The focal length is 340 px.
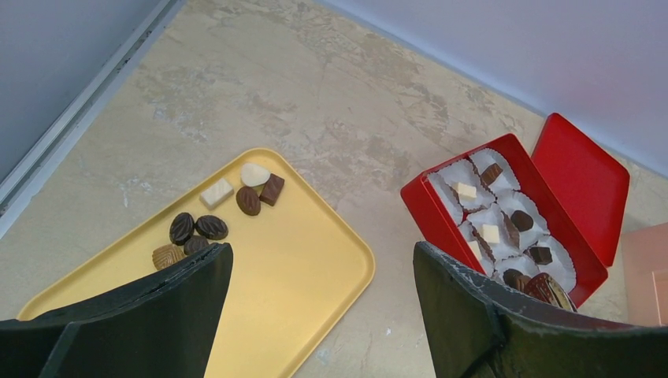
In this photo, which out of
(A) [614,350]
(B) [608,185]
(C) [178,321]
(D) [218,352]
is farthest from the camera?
(B) [608,185]

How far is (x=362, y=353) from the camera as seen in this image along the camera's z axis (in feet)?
1.258

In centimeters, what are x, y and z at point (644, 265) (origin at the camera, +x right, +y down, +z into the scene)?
(49.8, 12.0, 54.6)

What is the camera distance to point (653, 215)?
2.157ft

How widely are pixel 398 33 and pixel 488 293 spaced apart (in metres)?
0.620

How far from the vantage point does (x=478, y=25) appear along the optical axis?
57.4 centimetres

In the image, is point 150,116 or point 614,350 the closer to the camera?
point 614,350

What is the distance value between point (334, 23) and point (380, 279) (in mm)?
431

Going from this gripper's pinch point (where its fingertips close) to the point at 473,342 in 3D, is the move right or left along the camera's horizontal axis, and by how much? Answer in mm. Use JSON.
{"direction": "right", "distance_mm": 41}

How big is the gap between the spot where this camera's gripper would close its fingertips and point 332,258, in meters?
0.269

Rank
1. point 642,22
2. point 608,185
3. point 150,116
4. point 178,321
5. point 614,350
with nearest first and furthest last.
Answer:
point 614,350, point 178,321, point 150,116, point 642,22, point 608,185

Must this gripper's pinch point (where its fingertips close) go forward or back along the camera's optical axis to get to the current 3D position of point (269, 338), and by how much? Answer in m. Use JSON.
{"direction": "forward", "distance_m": 0.208}

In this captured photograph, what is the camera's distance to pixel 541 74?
0.621 m

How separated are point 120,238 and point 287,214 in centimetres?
17.8

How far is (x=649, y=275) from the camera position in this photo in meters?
0.535

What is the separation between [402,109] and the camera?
548mm

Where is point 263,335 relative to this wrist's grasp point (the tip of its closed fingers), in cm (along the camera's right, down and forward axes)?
(-7.2, 12.6, 20.7)

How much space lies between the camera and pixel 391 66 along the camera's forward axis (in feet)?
1.900

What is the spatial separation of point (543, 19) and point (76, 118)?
680mm

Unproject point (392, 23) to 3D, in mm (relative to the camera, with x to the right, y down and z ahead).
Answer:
(97, -304, 606)

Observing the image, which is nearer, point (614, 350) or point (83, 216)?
point (614, 350)

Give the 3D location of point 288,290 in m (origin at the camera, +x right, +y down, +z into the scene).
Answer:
(-0.057, 0.111, 0.381)

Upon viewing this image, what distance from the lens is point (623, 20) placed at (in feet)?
1.679

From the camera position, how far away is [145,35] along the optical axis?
0.464 metres

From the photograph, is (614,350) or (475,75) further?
(475,75)

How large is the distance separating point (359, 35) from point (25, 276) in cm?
55.1

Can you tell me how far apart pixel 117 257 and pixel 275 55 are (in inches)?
13.53
